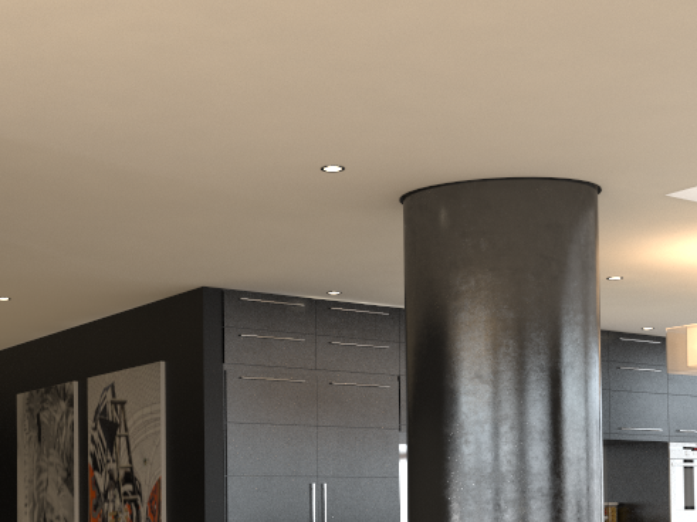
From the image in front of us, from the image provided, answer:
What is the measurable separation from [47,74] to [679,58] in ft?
6.80

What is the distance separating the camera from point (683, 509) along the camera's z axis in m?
10.4

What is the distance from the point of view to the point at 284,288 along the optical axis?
8.19 metres

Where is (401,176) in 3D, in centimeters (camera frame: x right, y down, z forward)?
(23, -36, 560)

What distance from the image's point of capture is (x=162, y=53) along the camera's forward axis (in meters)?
4.14

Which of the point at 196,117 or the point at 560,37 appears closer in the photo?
the point at 560,37

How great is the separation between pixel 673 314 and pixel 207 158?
17.1ft

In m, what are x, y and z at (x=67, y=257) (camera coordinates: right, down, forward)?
(-1.58, -0.02, 7.14)

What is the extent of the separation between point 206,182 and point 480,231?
4.02ft

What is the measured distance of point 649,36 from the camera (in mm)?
4070

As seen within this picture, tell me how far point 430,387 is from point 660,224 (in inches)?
68.5

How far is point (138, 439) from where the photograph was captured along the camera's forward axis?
8513 millimetres

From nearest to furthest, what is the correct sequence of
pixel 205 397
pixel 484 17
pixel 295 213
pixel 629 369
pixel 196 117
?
pixel 484 17, pixel 196 117, pixel 295 213, pixel 205 397, pixel 629 369

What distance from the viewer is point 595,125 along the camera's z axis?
4.94 m

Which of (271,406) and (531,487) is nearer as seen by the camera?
(531,487)

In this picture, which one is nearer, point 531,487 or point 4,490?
point 531,487

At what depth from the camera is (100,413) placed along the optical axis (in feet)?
29.6

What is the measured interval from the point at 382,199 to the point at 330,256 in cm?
129

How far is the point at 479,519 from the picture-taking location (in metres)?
5.38

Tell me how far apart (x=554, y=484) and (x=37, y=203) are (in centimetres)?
271

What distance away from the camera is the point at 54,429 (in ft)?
31.8

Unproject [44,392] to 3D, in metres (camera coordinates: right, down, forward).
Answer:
(-2.41, 1.03, 9.89)

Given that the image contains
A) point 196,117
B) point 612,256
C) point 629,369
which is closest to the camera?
point 196,117
